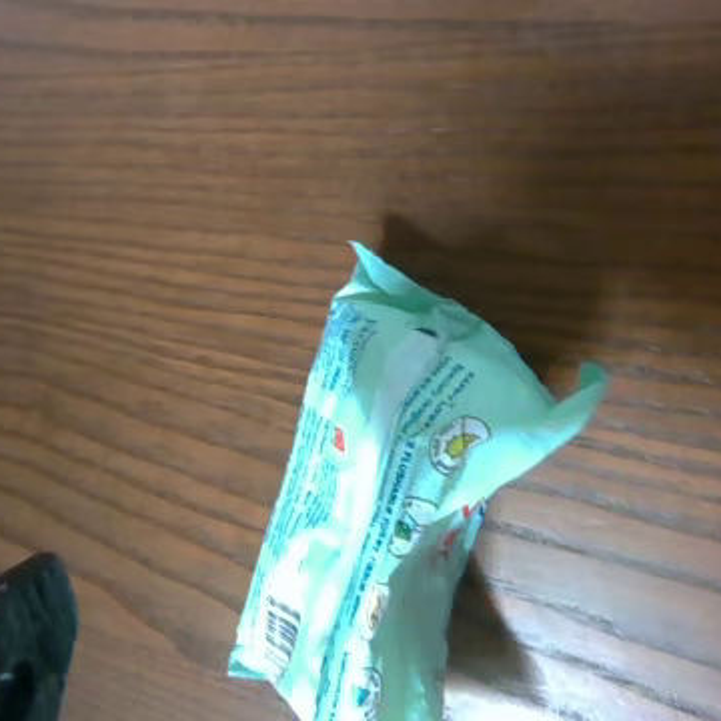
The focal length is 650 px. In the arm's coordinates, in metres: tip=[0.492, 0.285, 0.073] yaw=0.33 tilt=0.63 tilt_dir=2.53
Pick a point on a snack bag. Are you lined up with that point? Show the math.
Snack bag: at (431, 413)
Going straight down, the gripper lands at: (505, 512)
Error right in the picture: about -0.004 m
Error up in the picture: about 0.026 m
Picture right, in the arm's axes = (cos(yaw), sin(yaw)) = (cos(0.33), sin(0.33)) = (0.946, 0.324)
Picture up, in the arm's axes = (-sin(yaw), cos(yaw)) = (-0.324, 0.946)
Move = error right * picture right + error up * picture up = -0.004 * (0.946, 0.324) + 0.026 * (-0.324, 0.946) = (-0.012, 0.023) m
Goal = tip + move = (0.492, 0.285) + (-0.012, 0.023) = (0.480, 0.308) m
Distance to move = sqrt((-0.012)^2 + 0.023^2) = 0.026 m
Lined up (within 0.02 m)? 0.026 >= 0.02, so no
